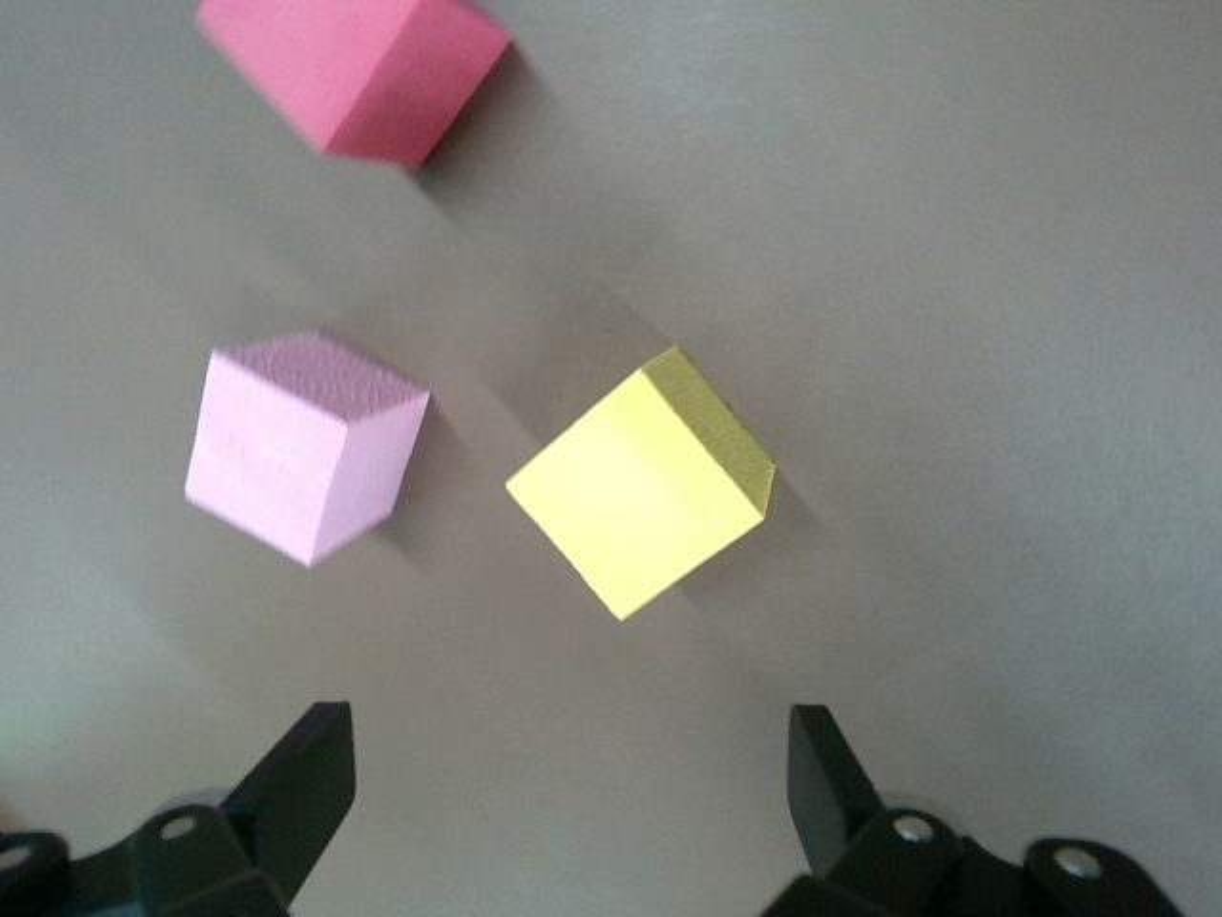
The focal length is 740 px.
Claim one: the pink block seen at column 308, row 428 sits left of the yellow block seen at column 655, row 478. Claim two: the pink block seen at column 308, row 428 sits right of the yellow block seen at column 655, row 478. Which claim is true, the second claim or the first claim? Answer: the first claim
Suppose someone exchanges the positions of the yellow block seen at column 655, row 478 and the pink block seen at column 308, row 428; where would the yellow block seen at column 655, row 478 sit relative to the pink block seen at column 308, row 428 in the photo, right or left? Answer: left
